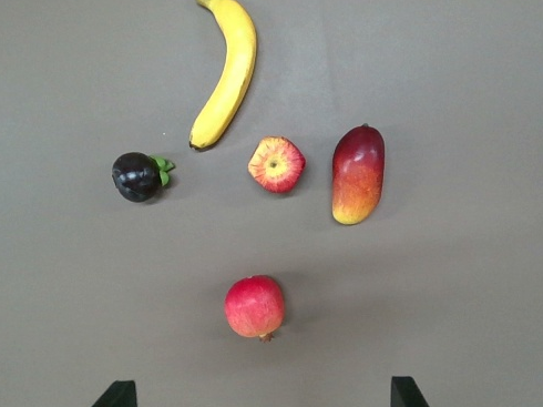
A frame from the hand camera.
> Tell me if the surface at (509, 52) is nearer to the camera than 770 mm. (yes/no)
Yes
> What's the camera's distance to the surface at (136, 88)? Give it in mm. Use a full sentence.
The surface at (136, 88) has a depth from the camera of 566 mm.
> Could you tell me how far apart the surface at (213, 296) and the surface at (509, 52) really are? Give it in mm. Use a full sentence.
The real-world distance between the surface at (213, 296) and the surface at (509, 52) is approximately 496 mm.
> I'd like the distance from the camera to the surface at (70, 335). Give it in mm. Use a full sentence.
Along the camera's viewing axis, the surface at (70, 335) is 618 mm out.
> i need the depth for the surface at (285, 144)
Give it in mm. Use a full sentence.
The camera is separated from the surface at (285, 144) by 507 mm.
